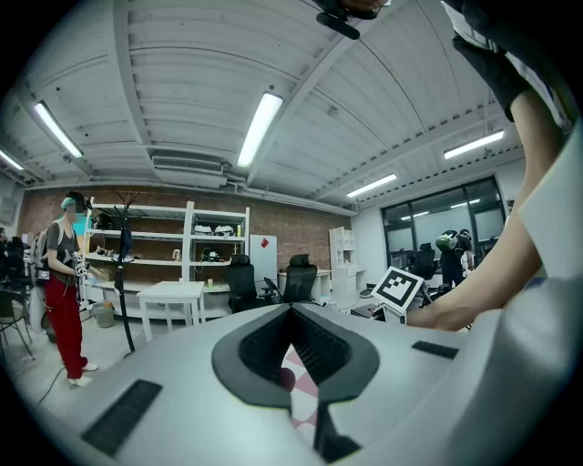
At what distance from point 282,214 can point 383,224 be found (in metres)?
3.375

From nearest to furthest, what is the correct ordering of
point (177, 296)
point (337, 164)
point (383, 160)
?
point (177, 296) → point (383, 160) → point (337, 164)

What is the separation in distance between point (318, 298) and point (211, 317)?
2401mm

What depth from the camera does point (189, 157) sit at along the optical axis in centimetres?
185.7

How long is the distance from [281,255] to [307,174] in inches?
81.07

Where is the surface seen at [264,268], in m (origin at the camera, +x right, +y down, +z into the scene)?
(-0.501, 0.627, 2.513)

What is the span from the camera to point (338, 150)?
2206 mm

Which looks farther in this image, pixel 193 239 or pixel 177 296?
pixel 193 239

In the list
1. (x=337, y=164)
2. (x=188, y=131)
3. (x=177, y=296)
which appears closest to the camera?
(x=177, y=296)

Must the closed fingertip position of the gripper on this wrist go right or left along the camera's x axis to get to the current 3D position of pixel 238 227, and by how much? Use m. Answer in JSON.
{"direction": "left", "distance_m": 0.984}

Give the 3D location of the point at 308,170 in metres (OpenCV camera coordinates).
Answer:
(0.374, -1.440, 2.871)

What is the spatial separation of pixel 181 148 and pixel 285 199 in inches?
95.25

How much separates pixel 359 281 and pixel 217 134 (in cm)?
540.6

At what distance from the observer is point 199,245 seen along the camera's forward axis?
2.476m

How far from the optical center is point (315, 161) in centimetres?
254.6

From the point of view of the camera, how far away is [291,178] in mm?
3183

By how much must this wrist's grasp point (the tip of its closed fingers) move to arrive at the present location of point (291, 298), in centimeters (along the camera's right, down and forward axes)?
(-1.3, 80.9, 168.9)

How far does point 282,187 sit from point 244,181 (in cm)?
112.2

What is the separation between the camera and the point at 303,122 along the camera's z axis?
5.385 ft

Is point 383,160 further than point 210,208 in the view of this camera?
No

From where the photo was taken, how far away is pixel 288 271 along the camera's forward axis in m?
1.946

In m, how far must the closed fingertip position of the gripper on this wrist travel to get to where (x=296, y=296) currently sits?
1.818

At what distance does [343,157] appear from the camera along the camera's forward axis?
7.878ft

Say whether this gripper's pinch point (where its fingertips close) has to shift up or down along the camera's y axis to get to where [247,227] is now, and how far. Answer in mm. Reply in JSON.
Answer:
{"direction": "up", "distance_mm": 188}

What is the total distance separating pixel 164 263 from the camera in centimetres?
171.5

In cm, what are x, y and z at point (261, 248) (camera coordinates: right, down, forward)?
(-55.3, 25.2, 253.9)
